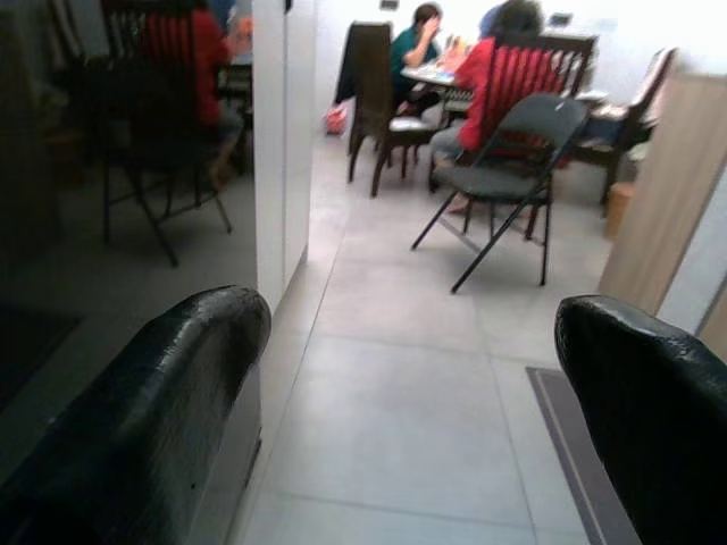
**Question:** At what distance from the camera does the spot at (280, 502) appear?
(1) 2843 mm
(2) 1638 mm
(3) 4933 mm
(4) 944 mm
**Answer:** 4

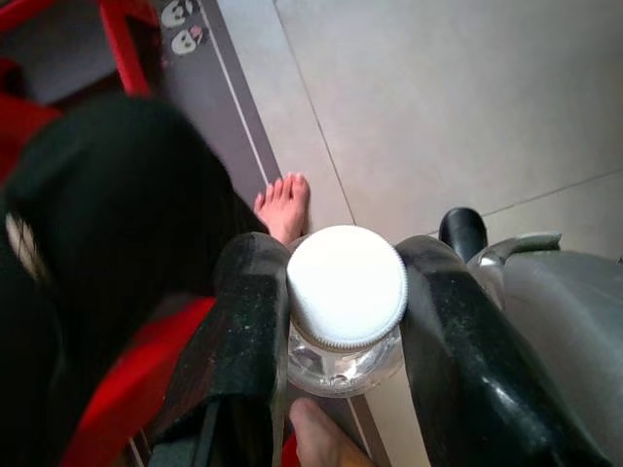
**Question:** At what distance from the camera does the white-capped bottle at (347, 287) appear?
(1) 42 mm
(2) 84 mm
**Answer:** 2

